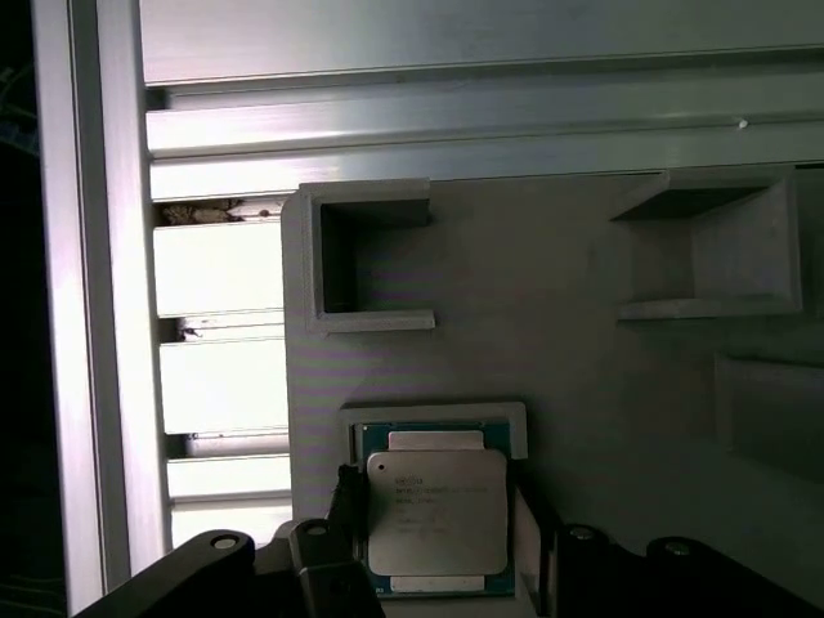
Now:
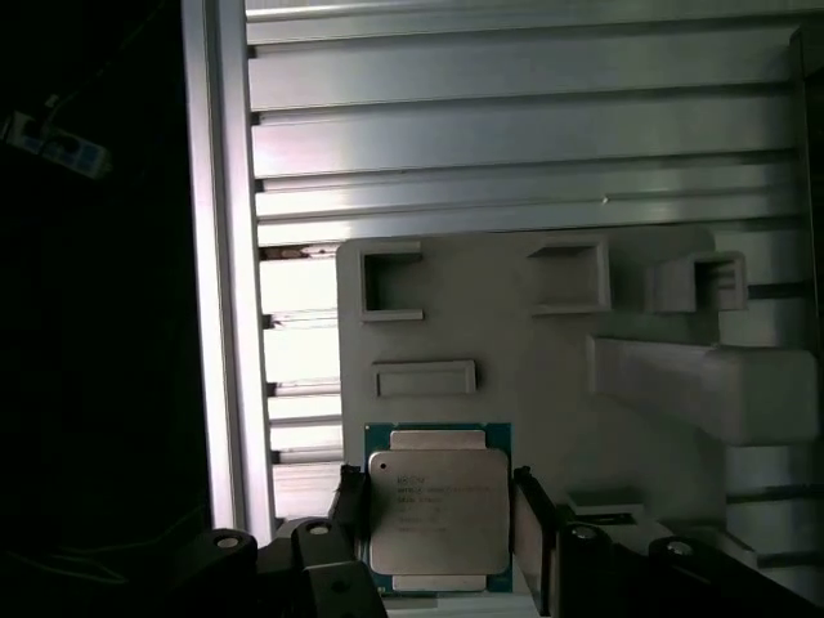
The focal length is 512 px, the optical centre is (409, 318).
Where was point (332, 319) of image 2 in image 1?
[279, 328]
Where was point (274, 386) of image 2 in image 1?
[185, 439]
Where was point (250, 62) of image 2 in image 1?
out of view
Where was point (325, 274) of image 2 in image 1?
[267, 252]
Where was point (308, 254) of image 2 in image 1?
[240, 217]
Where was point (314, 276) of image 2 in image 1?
[251, 253]
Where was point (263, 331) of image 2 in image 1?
[160, 347]
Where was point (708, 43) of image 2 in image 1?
out of view
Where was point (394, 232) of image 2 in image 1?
[384, 175]
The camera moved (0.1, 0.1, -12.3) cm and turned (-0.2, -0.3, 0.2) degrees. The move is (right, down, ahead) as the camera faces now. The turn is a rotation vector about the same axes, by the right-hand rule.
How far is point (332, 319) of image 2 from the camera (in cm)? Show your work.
Same point in image 1: (279, 328)
Lens distortion: small
With the camera's turn undone = (279, 328) rotated by (0.2, 0.3, -0.2) degrees = (282, 327)
Disparity in x = 282 - 332 = -50 px
Pixels from centre = 282 - 409 = -127 px
Depth = (focal length * move right - pixels from centre * move ahead) / disparity = (512 * 0.1 - (-127) * (-12.3)) / (-50) = (51.2 - 1562.1) / (-50) = -1510.9 / (-50) = 30.2 cm
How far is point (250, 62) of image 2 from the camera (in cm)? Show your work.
Same point in image 1: out of view, so can't triangulate
Depth by eye ≈ 29.7 cm
